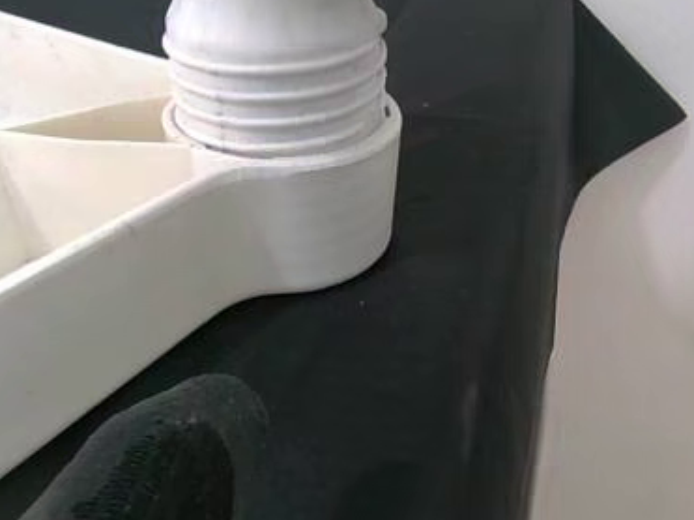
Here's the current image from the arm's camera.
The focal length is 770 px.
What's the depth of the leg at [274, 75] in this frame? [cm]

22.5 cm

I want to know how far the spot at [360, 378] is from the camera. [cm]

23.2 cm

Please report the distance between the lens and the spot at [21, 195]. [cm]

27.6 cm

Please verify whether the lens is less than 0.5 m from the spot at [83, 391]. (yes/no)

yes

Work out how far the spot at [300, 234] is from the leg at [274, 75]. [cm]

5.1 cm

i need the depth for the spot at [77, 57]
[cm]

30.5 cm

